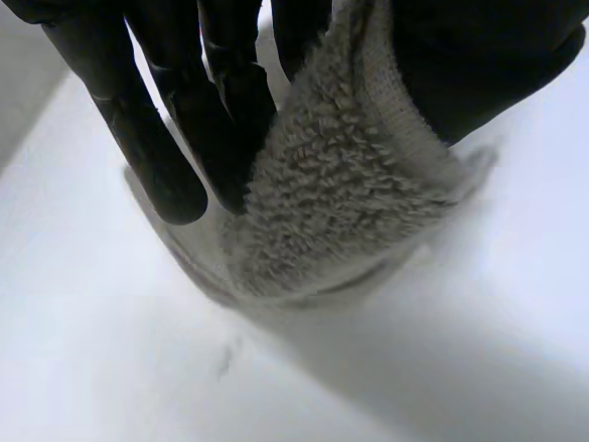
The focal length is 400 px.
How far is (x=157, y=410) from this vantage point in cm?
26.4

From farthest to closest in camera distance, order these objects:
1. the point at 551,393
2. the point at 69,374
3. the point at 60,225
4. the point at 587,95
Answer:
the point at 60,225 > the point at 69,374 > the point at 587,95 > the point at 551,393

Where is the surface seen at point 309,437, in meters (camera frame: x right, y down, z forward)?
(0.008, 0.112, 0.204)

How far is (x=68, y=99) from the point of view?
1.920 feet

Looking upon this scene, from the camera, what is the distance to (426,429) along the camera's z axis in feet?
0.591

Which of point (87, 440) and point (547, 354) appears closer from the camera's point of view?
point (547, 354)

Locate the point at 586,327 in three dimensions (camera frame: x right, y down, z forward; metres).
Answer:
(0.123, 0.045, 0.168)

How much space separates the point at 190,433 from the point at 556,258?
22.5cm

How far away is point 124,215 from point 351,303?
0.830 ft

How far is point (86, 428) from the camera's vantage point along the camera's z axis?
29.1 cm

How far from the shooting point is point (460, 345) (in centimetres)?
18.9

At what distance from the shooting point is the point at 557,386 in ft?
0.541

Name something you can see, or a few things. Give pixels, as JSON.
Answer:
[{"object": "towel", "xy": [335, 205]}]

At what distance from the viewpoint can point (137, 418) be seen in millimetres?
269

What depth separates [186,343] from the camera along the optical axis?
0.273m

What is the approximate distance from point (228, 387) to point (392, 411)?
0.102 meters

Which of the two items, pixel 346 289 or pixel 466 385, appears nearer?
pixel 466 385

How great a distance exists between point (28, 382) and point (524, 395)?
0.390m
